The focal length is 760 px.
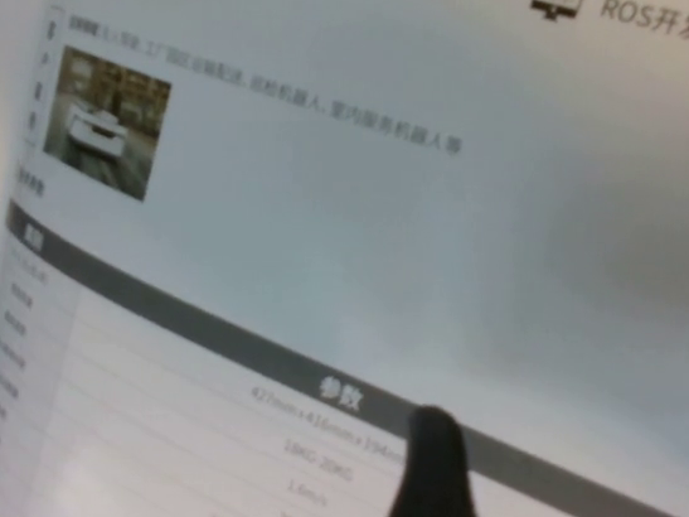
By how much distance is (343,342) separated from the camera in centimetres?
15.5

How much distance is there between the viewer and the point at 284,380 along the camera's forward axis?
0.529 ft

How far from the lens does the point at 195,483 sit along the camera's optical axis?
174 mm

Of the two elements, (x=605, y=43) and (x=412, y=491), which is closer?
(x=412, y=491)

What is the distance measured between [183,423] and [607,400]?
3.63 inches

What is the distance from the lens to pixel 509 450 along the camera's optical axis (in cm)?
14.4

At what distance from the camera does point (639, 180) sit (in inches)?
5.16

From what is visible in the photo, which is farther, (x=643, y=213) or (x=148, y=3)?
(x=148, y=3)

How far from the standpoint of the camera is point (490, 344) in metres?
0.143

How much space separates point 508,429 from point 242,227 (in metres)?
0.067

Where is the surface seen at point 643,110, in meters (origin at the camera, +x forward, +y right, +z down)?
(0.130, 0.050, -0.025)

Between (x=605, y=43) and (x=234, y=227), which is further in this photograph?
(x=234, y=227)

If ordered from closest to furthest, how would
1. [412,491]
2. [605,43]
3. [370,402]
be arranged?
1. [412,491]
2. [605,43]
3. [370,402]

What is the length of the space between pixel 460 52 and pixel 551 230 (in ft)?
0.119

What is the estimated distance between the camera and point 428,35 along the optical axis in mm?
143

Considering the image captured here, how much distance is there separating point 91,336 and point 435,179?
0.310ft

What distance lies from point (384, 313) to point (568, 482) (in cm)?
4.5

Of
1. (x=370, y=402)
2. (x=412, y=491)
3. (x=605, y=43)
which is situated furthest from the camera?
(x=370, y=402)

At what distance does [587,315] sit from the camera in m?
0.136

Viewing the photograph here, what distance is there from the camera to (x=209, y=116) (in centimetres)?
16.4

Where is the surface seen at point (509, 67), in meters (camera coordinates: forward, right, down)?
(0.138, 0.029, -0.034)

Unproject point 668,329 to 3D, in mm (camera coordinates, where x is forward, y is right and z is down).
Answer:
(131, 54, 12)

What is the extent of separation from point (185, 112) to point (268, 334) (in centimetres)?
5.2
